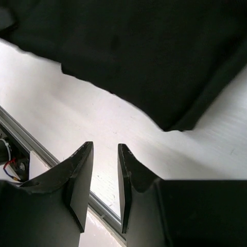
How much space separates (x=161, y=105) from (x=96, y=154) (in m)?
0.142

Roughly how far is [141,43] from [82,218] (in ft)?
0.531

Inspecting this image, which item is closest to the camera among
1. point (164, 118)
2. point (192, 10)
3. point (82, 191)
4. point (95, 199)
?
point (82, 191)

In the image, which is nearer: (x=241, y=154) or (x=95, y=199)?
(x=241, y=154)

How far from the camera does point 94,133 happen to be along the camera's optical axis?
11.58 inches

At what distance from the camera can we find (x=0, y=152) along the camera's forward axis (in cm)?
47.1

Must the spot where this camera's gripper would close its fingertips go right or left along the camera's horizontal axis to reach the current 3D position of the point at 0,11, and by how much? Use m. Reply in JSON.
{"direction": "left", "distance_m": 0.107}

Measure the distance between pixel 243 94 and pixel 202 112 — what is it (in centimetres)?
3.4

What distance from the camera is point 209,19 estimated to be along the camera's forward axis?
6.24 inches

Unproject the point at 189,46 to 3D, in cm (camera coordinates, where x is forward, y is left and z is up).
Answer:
(17.2, -5.5, 6.5)

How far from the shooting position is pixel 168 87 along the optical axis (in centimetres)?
19.2

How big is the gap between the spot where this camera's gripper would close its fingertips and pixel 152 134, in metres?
0.094

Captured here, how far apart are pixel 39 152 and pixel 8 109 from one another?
165mm

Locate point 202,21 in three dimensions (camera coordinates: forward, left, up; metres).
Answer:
(0.161, -0.062, 0.081)

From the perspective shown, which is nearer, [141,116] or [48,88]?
[141,116]

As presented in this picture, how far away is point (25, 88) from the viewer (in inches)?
16.28

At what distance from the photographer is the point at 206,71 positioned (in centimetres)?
17.0

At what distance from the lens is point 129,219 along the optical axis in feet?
0.255

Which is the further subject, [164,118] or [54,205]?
[164,118]

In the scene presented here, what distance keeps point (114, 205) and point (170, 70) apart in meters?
0.208

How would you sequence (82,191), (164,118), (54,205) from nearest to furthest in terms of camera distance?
(54,205)
(82,191)
(164,118)

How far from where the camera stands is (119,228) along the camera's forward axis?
0.299m

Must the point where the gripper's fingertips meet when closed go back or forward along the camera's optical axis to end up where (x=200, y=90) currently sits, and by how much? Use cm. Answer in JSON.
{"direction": "forward", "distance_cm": 2.9}

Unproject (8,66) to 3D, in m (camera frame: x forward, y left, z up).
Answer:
(0.449, 0.264, 0.131)

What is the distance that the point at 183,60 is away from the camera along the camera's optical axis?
17.8cm

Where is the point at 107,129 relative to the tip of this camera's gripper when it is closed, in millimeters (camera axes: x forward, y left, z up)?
(127, 9, 11)

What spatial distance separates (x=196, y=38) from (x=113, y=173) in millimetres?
196
